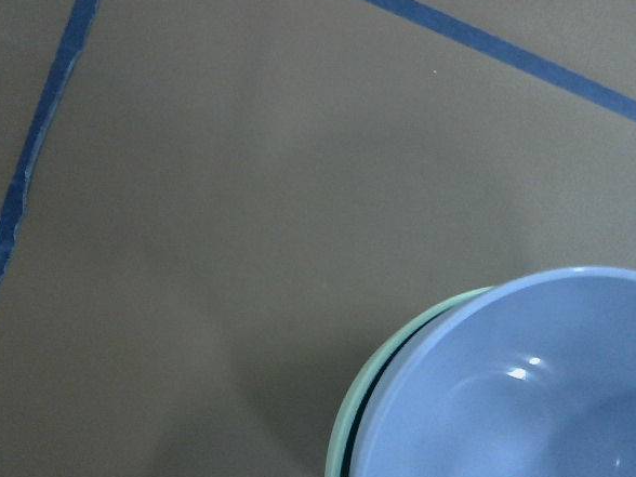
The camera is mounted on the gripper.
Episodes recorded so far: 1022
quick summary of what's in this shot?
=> A light blue bowl nested in a pale green one, on a grey-brown surface marked with dark blue lines.
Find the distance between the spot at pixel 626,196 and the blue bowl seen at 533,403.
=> 12.4 cm.
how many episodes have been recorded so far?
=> 1022 episodes have been recorded so far.
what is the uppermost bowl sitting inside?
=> A pale green bowl
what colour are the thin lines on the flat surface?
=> Dark blue
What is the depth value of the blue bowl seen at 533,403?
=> 20.4 cm.
